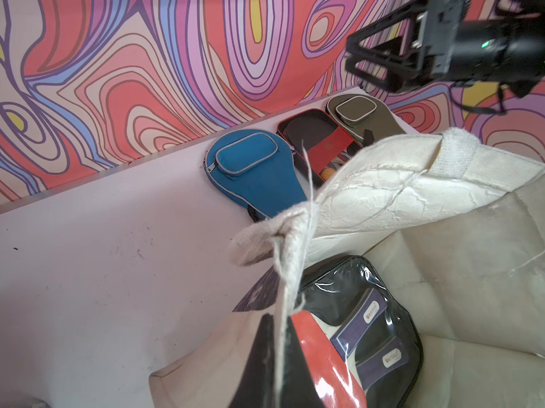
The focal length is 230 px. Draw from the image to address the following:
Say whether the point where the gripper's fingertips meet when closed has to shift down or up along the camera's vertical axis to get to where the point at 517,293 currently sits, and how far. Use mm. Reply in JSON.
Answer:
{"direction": "down", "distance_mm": 34}

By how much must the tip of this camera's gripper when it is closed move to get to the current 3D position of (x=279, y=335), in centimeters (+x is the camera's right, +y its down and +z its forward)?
(0.2, -0.6, -1.6)

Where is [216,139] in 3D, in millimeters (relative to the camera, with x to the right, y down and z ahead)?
(-146, -157, 593)

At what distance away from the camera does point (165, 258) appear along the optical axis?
16.35 inches

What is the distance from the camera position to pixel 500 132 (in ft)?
1.984

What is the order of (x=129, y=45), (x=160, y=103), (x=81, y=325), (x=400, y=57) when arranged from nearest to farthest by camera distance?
(x=400, y=57)
(x=81, y=325)
(x=129, y=45)
(x=160, y=103)

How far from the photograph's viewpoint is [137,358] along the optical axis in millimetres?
334

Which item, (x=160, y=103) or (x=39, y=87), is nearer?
(x=39, y=87)

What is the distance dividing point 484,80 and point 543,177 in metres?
0.123

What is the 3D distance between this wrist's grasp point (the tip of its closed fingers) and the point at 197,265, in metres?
0.350

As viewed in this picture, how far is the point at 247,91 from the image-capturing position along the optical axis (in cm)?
60.8

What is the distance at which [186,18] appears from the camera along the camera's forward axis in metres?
0.423

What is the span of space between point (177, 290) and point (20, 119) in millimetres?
376

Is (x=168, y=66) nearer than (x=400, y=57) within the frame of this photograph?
No

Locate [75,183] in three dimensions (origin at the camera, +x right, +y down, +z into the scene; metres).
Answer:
(-0.427, -0.042, 0.495)

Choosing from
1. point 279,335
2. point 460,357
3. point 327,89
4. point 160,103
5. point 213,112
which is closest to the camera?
point 279,335

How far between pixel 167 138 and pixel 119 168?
12.4 cm

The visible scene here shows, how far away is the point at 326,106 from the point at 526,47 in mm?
510

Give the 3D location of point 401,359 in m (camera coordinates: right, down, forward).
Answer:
(0.169, 0.192, 0.302)

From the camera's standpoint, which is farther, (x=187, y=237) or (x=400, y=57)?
(x=187, y=237)

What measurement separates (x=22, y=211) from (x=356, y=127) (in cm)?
78.5

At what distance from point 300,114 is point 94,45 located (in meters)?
0.455

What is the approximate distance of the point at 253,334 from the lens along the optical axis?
121 mm

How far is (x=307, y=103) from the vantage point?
753mm

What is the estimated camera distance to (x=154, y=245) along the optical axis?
1.396 ft

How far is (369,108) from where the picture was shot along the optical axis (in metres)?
0.707

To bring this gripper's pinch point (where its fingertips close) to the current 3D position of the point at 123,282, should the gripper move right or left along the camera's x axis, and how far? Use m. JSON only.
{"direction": "left", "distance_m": 0.251}
